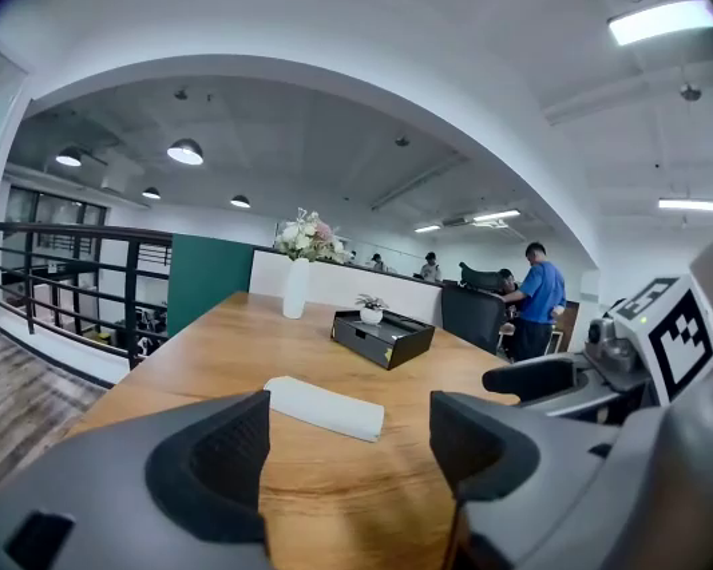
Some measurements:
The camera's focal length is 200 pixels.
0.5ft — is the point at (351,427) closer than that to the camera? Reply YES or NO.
NO
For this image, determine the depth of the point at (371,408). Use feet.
0.8ft
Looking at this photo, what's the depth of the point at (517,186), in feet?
5.3ft
